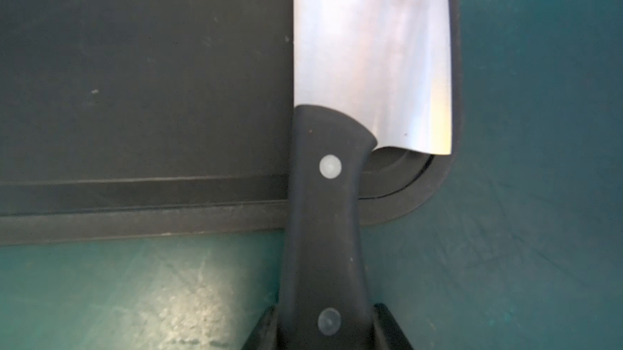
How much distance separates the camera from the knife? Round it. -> 11 centimeters
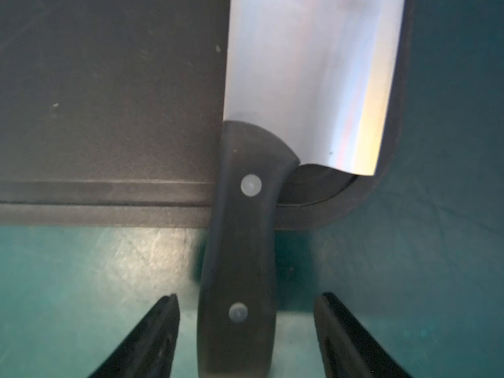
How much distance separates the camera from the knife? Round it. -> 8 centimeters
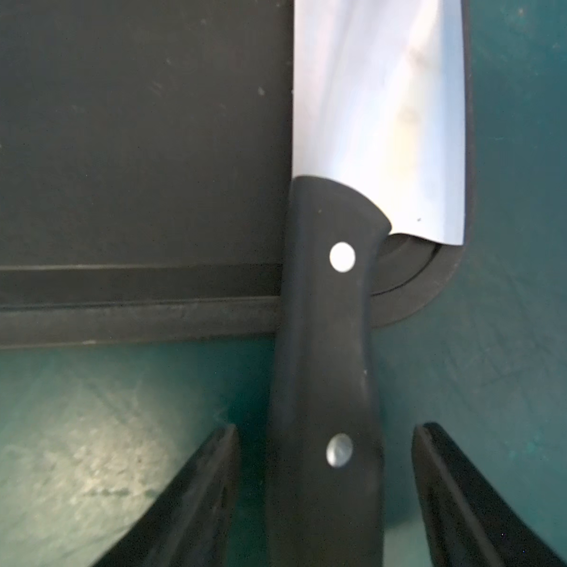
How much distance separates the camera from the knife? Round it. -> 11 centimeters
